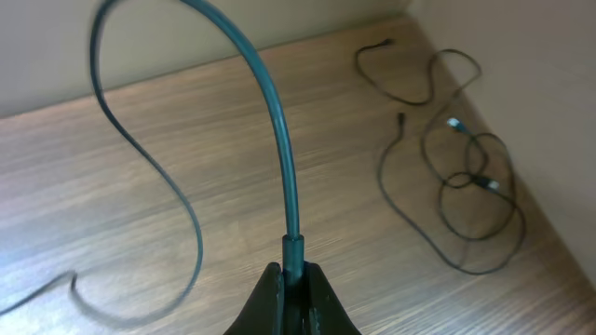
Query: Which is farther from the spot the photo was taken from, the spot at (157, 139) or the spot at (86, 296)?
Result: The spot at (157, 139)
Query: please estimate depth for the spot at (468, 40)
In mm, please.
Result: 546 millimeters
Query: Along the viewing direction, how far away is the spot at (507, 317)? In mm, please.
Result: 451 millimeters
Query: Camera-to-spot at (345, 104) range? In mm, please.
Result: 550 millimeters
